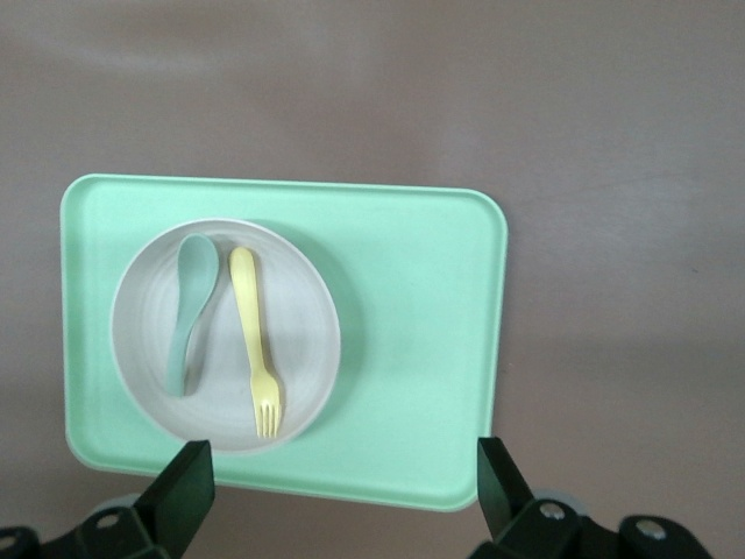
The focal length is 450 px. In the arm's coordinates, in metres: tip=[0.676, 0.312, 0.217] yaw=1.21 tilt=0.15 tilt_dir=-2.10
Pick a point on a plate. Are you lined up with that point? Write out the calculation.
Plate: pixel (298, 311)
Where the gripper would land: (397, 330)
Gap right in the picture ≈ -0.082 m
Gap up in the picture ≈ 0.016 m
Picture right, in the arm's axes = (cos(yaw), sin(yaw)) = (cos(1.21), sin(1.21)) = (0.353, 0.936)
Picture up, in the arm's axes = (-sin(yaw), cos(yaw)) = (-0.936, 0.353)
Move = gap right × picture right + gap up × picture up = -0.082 × (0.353, 0.936) + 0.016 × (-0.936, 0.353) = (-0.044, -0.071) m
Goal = tip + move = (0.676, 0.312) + (-0.044, -0.071) = (0.632, 0.241) m
Length of the move = √((-0.044)² + (-0.071)²) = 0.084 m
Lined up (within 0.02 m)? 0.084 ≥ 0.02, so no
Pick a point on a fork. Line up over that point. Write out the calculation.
Fork: pixel (264, 387)
Where the gripper would land: (397, 330)
Gap right in the picture ≈ -0.111 m
Gap up in the picture ≈ -0.048 m
Picture right, in the arm's axes = (cos(yaw), sin(yaw)) = (cos(1.21), sin(1.21)) = (0.353, 0.936)
Picture up, in the arm's axes = (-sin(yaw), cos(yaw)) = (-0.936, 0.353)
Move = gap right × picture right + gap up × picture up = -0.111 × (0.353, 0.936) + (-0.048) × (-0.936, 0.353) = (0.006, -0.121) m
Goal = tip + move = (0.676, 0.312) + (0.006, -0.121) = (0.682, 0.191) m
Length of the move = √(0.006² + (-0.121)²) = 0.121 m
Lined up before moving (within 0.02 m)? 0.121 ≥ 0.02, so no
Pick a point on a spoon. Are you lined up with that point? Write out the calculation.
Spoon: pixel (198, 250)
Where the gripper would land: (397, 330)
Gap right in the picture ≈ -0.158 m
Gap up in the picture ≈ 0.068 m
Picture right, in the arm's axes = (cos(yaw), sin(yaw)) = (cos(1.21), sin(1.21)) = (0.353, 0.936)
Picture up, in the arm's axes = (-sin(yaw), cos(yaw)) = (-0.936, 0.353)
Move = gap right × picture right + gap up × picture up = -0.158 × (0.353, 0.936) + 0.068 × (-0.936, 0.353) = (-0.119, -0.124) m
Goal = tip + move = (0.676, 0.312) + (-0.119, -0.124) = (0.557, 0.188) m
Length of the move = √((-0.119)² + (-0.124)²) = 0.172 m
Lined up (within 0.02 m)? 0.172 ≥ 0.02, so no
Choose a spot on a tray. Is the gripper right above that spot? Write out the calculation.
Tray: pixel (408, 259)
Where the gripper would land: (397, 330)
Gap right in the picture ≈ 0.009 m
Gap up in the picture ≈ 0.059 m
Picture right, in the arm's axes = (cos(yaw), sin(yaw)) = (cos(1.21), sin(1.21)) = (0.353, 0.936)
Picture up, in the arm's axes = (-sin(yaw), cos(yaw)) = (-0.936, 0.353)
Move = gap right × picture right + gap up × picture up = 0.009 × (0.353, 0.936) + 0.059 × (-0.936, 0.353) = (-0.052, 0.029) m
Goal = tip + move = (0.676, 0.312) + (-0.052, 0.029) = (0.624, 0.341) m
Length of the move = √((-0.052)² + 0.029²) = 0.060 m
Lined up (within 0.02 m)? 0.060 ≥ 0.02, so no
